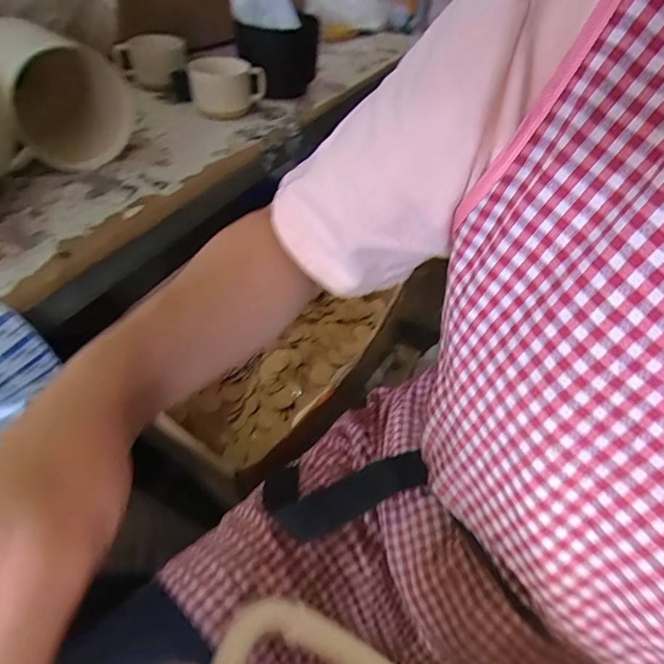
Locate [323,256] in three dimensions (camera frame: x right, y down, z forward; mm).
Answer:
(-6, -50, 292)

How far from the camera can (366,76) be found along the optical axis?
0.895 metres

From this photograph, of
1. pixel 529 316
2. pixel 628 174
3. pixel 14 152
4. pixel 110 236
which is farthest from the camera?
pixel 14 152

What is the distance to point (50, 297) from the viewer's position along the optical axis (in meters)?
0.419

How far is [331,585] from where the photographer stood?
34.7cm

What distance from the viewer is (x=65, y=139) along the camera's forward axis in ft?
2.520

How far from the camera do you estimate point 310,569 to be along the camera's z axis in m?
0.341

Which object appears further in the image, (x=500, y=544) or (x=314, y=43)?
(x=314, y=43)

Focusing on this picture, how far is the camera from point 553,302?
7.52 inches

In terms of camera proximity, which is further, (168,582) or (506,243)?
(168,582)

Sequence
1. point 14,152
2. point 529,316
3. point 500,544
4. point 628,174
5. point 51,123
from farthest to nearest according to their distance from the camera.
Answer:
point 51,123
point 14,152
point 500,544
point 529,316
point 628,174

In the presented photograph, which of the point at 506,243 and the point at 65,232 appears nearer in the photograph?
the point at 506,243

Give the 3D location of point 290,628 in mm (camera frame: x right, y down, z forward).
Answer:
(-19, 135, 202)

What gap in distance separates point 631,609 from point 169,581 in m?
0.288

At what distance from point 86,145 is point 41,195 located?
14.97 inches

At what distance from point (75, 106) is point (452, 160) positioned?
2.252 ft

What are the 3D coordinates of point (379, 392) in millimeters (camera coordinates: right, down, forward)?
(57, 73, 533)

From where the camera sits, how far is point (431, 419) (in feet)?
0.902

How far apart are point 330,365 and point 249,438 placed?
0.175m

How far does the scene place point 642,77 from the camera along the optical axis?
0.170 meters

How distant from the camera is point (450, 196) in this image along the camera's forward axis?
0.230m

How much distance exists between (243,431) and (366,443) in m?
0.256
